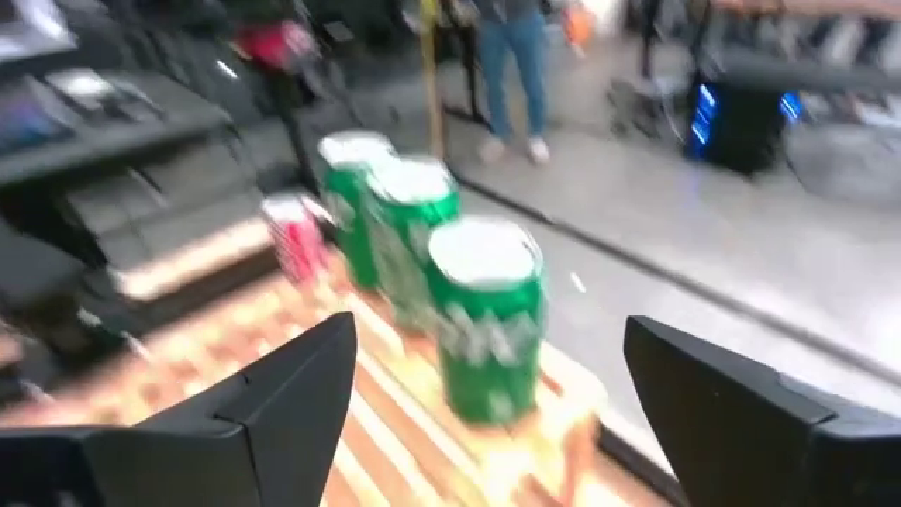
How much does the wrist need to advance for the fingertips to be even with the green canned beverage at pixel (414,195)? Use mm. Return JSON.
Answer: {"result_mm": 189}
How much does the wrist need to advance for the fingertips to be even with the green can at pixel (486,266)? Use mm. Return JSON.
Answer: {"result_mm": 121}
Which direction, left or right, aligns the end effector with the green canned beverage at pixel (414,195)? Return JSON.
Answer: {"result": "left"}
